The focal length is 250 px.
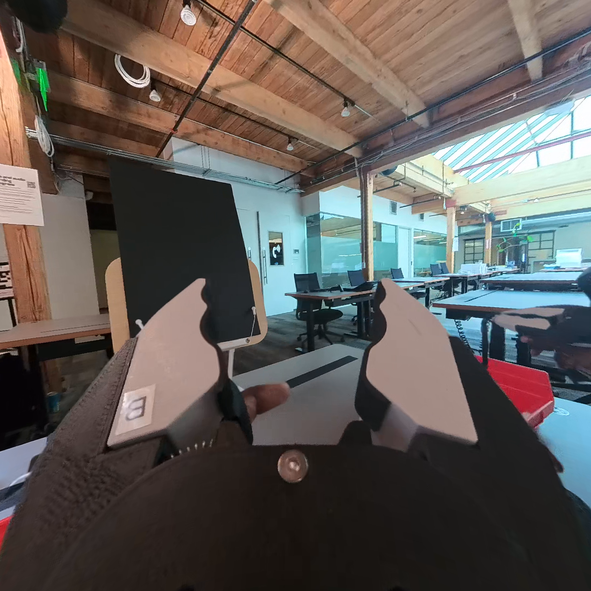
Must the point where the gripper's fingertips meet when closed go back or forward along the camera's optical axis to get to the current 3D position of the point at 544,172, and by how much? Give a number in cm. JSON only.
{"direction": "forward", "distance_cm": 481.6}

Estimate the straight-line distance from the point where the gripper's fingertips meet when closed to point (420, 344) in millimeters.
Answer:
79

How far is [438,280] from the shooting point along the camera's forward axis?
15.031 ft

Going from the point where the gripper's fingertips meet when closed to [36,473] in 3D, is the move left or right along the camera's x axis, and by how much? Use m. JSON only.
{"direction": "left", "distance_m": 0.054}

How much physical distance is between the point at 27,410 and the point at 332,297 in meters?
2.44

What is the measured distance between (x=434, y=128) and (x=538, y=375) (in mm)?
4613

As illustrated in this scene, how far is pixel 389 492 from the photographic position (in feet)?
0.15

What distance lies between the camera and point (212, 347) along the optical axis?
0.08 meters

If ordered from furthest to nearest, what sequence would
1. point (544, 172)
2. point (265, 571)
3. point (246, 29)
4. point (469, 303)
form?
point (544, 172) → point (246, 29) → point (469, 303) → point (265, 571)

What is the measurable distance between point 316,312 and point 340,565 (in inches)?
131.94

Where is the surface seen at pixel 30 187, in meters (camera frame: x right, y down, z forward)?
(-2.074, -0.846, 1.944)

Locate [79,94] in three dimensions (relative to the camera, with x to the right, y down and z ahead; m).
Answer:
(-2.656, -2.482, 3.055)

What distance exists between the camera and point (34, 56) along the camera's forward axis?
2686 millimetres

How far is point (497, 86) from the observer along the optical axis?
328.0cm

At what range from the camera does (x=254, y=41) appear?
263.4cm

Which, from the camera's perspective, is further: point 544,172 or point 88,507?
point 544,172

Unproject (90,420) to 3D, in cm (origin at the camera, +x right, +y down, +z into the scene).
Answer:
(-5.1, 3.1, 6.1)

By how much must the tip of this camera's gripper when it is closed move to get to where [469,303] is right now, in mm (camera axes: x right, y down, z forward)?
(1229, 63, 1609)

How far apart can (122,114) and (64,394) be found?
353.1 centimetres

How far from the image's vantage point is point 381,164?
4627mm

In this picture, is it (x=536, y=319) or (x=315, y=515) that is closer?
(x=315, y=515)

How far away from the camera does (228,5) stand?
226.8cm

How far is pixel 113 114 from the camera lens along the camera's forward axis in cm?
330.7

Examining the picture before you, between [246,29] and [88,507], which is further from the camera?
[246,29]

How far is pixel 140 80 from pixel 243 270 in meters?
3.16

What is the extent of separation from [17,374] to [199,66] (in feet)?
10.99

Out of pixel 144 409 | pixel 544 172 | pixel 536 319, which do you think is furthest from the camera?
pixel 544 172
